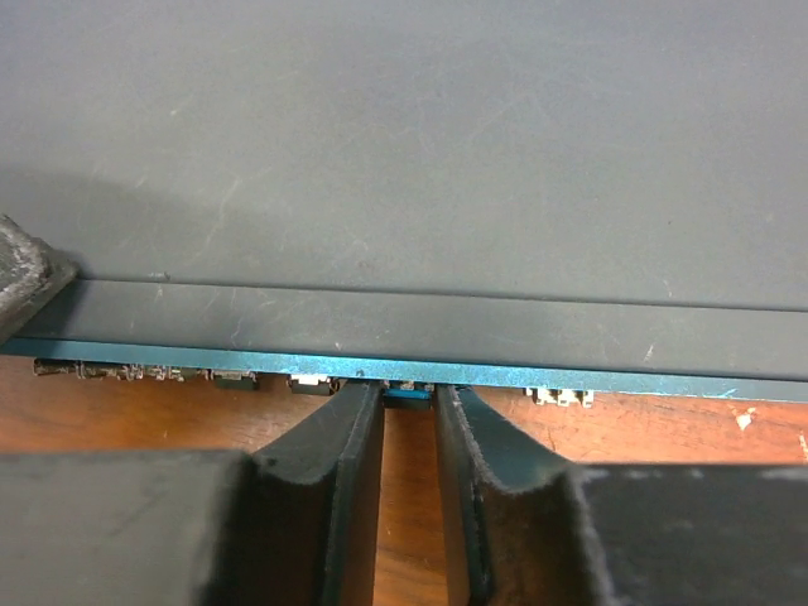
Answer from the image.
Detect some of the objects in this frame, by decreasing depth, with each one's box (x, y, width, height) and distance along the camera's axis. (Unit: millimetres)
black plastic part: [213, 376, 46, 15]; 143 mm
black plastic part: [288, 379, 52, 17]; 139 mm
dark gray plastic panel: [0, 0, 808, 376]; 115 mm
black plastic part: [0, 216, 76, 127]; 75 mm

